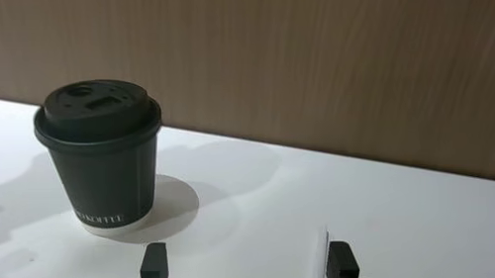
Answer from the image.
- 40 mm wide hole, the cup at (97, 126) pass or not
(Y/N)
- N
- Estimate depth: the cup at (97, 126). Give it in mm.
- 250 mm
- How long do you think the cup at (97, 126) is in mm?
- 120 mm
